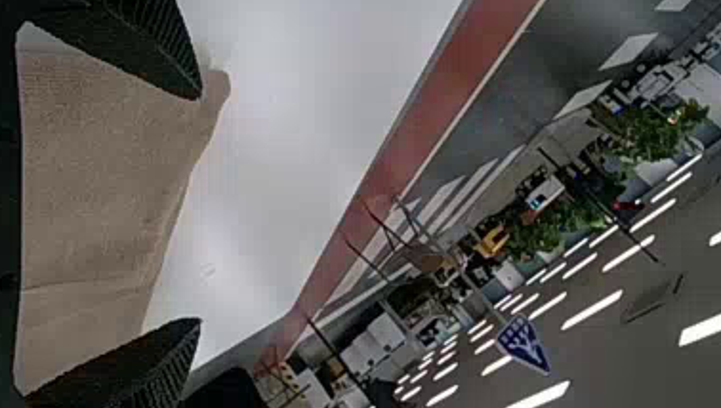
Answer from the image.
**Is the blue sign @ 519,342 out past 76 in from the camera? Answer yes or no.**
yes

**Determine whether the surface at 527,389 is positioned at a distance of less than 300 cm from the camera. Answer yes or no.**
no

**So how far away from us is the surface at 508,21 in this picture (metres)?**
2.688 m

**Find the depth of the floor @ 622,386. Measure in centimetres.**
390.6 cm

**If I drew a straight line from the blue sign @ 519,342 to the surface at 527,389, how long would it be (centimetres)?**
254.7 cm

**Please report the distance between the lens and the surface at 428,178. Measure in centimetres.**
415.2 cm

